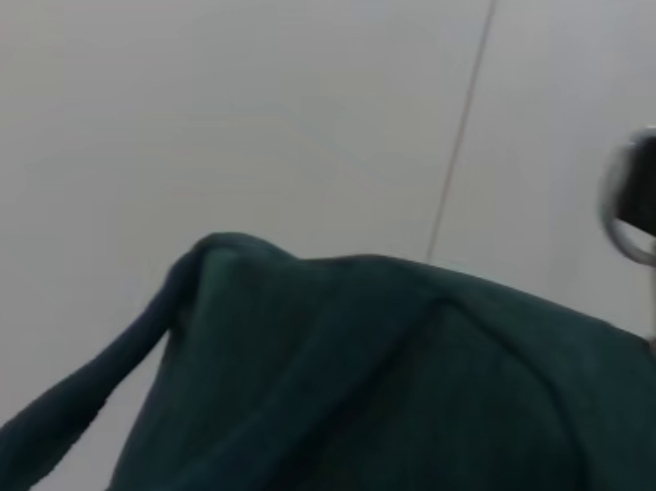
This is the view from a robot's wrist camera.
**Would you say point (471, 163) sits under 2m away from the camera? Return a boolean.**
True

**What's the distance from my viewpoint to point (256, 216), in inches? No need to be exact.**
21in

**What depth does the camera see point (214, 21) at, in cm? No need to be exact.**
48cm

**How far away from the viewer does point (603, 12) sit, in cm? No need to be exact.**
76cm

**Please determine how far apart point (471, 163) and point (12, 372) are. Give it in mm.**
347mm

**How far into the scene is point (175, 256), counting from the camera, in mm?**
493mm

